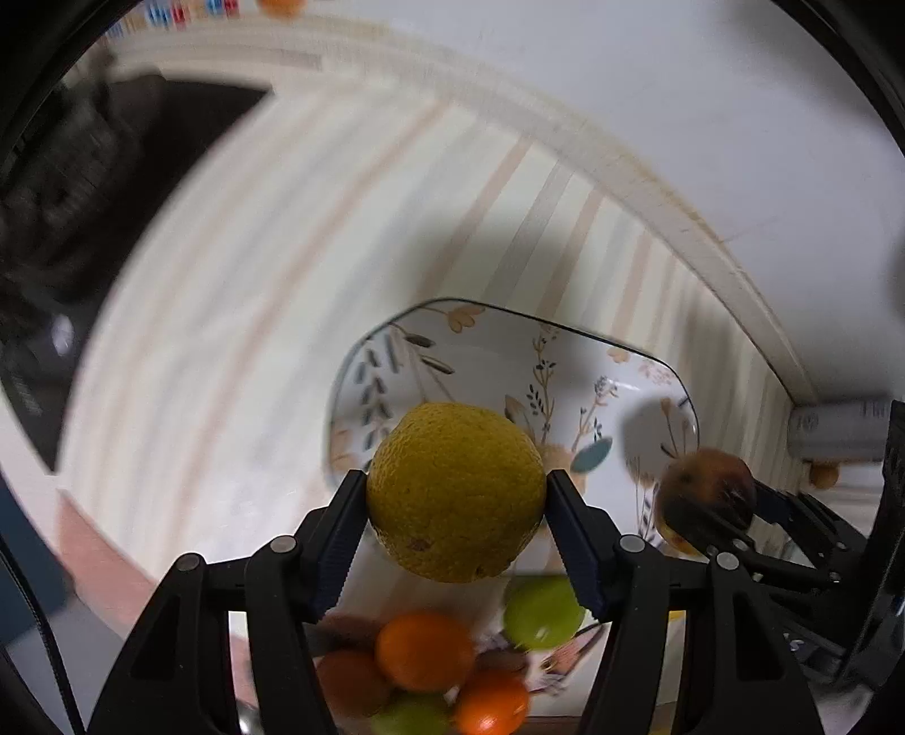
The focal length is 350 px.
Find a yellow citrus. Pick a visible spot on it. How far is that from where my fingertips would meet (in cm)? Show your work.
Where the fingertips would meet: pixel (454, 474), depth ≈ 13.1 cm
Yellow citrus: pixel (456, 498), depth ≈ 9.3 cm
Ahead = object depth - fingertip depth = 9.3 - 13.1 = -3.8 cm
Right of the fingertips ≈ 0.1 cm
Down from the fingertips ≈ -0.3 cm
Distance = sqrt(ahead^2 + right^2 + down^2) = sqrt((-3.8)^2 + 0.1^2 + (-0.3)^2) = 3.8 cm
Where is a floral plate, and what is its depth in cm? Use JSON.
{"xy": [396, 368], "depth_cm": 19.2}
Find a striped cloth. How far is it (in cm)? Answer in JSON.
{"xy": [238, 317], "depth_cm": 18.9}
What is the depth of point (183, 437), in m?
0.174
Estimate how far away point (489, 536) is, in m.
0.095
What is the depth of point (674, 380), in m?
0.229
